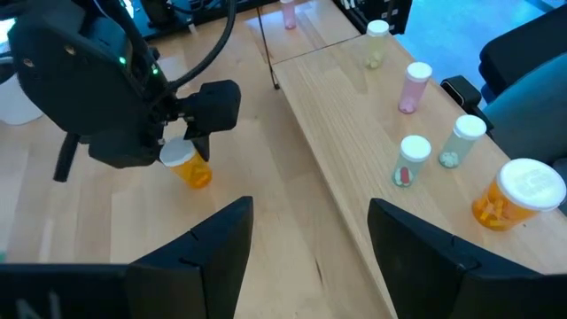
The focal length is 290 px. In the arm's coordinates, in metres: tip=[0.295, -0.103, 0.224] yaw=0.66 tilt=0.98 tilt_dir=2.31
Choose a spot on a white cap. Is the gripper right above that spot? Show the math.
White cap: at (530, 182)
Where the gripper would land: (322, 312)
Offset right in the picture ≈ 0.174 m
Offset up in the picture ≈ 0.073 m
Picture right, in the arm's axes = (cos(yaw), sin(yaw)) = (cos(0.66), sin(0.66)) = (0.790, 0.613)
Picture up, in the arm's axes = (-sin(yaw), cos(yaw)) = (-0.613, 0.790)
Move = offset right × picture right + offset up × picture up = 0.174 × (0.790, 0.613) + 0.073 × (-0.613, 0.790) = (0.093, 0.164) m
New position = tip + move = (0.295, -0.103) + (0.093, 0.164) = (0.388, 0.061) m
Length of the move = √(0.093² + 0.164²) = 0.189 m
Lined up (within 0.02 m)? 0.189 ≥ 0.02, so no
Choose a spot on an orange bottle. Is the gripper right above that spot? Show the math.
Orange bottle: at (180, 158)
Where the gripper would land: (322, 312)
Offset right in the picture ≈ -0.153 m
Offset up in the picture ≈ 0.153 m
Picture right, in the arm's axes = (cos(yaw), sin(yaw)) = (cos(0.66), sin(0.66)) = (0.790, 0.613)
Picture up, in the arm's axes = (-sin(yaw), cos(yaw)) = (-0.613, 0.790)
Move = offset right × picture right + offset up × picture up = -0.153 × (0.790, 0.613) + 0.153 × (-0.613, 0.790) = (-0.215, 0.027) m
New position = tip + move = (0.295, -0.103) + (-0.215, 0.027) = (0.080, -0.076) m
Length of the move = √((-0.215)² + 0.027²) = 0.217 m
Lined up (within 0.02 m)? 0.217 ≥ 0.02, so no
